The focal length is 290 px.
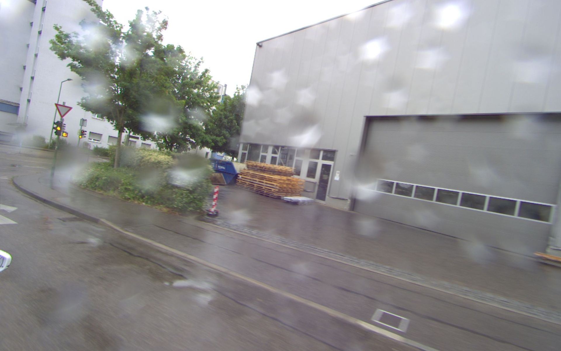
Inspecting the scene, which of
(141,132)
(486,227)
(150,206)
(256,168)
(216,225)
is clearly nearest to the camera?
(216,225)

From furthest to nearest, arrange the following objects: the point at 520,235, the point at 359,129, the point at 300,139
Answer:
1. the point at 300,139
2. the point at 359,129
3. the point at 520,235

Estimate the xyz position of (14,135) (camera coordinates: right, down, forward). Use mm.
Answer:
(-35405, -6043, 38156)

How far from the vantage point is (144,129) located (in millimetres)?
14883

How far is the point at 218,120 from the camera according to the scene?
2774cm

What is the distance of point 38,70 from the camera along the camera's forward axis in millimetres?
35392

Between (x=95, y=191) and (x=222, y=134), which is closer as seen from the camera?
(x=95, y=191)

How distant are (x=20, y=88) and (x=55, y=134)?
774 centimetres

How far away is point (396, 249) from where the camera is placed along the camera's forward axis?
26.1 ft

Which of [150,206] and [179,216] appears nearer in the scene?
[179,216]

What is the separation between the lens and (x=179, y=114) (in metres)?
22.1

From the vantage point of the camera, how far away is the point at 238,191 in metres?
18.0

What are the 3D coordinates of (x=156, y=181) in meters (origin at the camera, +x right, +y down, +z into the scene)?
(-4.68, -0.08, 10.77)

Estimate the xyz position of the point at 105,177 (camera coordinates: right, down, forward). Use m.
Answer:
(-6.56, -0.19, 10.70)

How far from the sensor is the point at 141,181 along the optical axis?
10.3m

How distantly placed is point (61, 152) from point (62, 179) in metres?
26.0

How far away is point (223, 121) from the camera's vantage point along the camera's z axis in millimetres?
27218

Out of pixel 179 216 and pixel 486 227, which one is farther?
pixel 486 227

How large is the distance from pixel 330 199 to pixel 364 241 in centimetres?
814

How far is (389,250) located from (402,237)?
261 centimetres

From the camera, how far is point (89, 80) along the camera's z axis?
13.1m

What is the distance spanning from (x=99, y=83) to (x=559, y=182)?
61.1 feet

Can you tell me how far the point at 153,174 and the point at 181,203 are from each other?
142 inches
